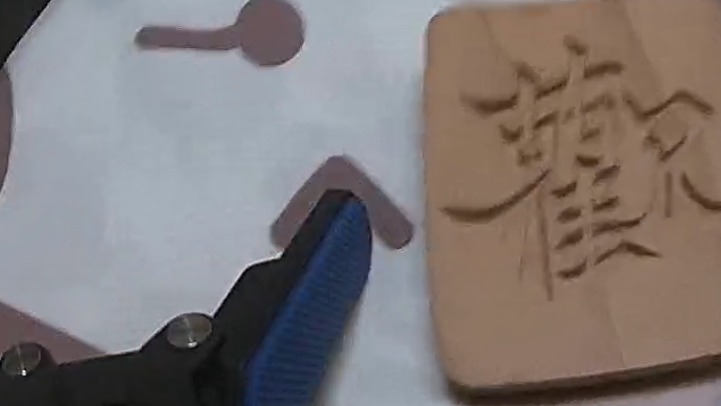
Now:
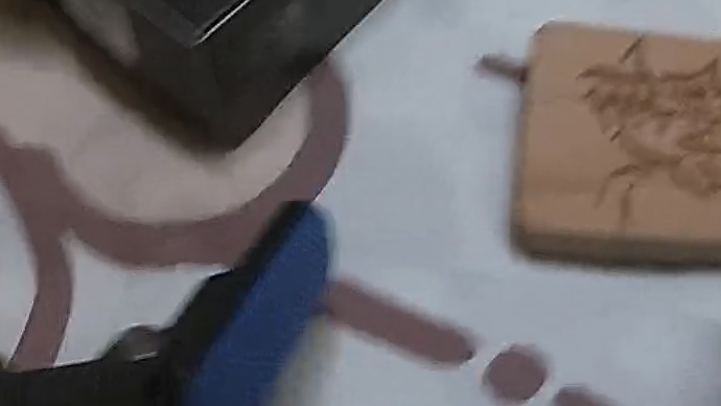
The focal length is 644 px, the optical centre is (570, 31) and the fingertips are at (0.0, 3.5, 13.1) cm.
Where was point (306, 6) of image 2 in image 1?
out of view
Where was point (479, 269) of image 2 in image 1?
[136, 278]
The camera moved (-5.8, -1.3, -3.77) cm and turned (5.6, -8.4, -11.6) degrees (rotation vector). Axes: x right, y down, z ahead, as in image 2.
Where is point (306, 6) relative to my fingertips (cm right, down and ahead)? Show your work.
In image 1: out of view, so can't triangulate
Depth by eye ≈ 14.9 cm
Right of the camera ≈ -6.5 cm
Down from the camera ≈ -0.6 cm
From the fingertips = (right, down, depth) - fingertips = (-6.5, -0.6, 14.9) - (0.0, 3.5, 13.1) = (-6.5, -4.1, 1.8) cm
Between the fingers? no
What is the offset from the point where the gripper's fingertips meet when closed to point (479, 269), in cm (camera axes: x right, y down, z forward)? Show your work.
In image 1: (136, 278)
Lens distortion: too large to triangulate
Depth by eye ≈ 14.0 cm
Right of the camera ≈ -2.1 cm
Down from the camera ≈ 5.5 cm
From the fingertips = (right, down, depth) - fingertips = (-2.1, 5.5, 14.0) - (0.0, 3.5, 13.1) = (-2.1, 2.0, 0.9) cm
Between the fingers? no
